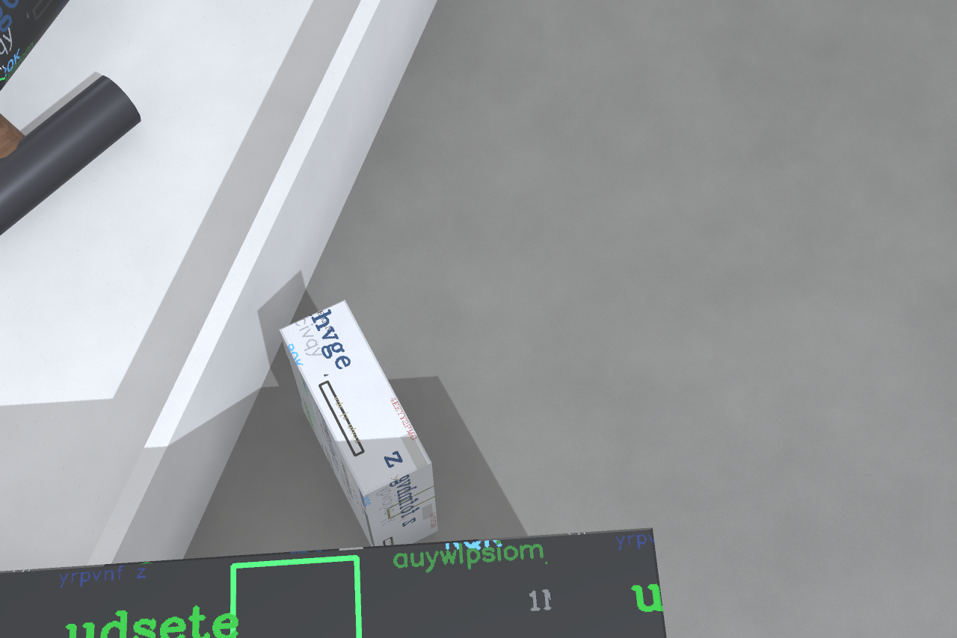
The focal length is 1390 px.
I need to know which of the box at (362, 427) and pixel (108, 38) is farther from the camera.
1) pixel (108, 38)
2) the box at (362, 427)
1
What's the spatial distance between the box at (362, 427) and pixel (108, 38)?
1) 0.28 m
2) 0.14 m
1
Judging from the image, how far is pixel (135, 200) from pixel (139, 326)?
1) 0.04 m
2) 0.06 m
2
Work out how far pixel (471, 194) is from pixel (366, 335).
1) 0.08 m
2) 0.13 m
1
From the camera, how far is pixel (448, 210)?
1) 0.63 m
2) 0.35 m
1
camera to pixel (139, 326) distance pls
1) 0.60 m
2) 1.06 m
1
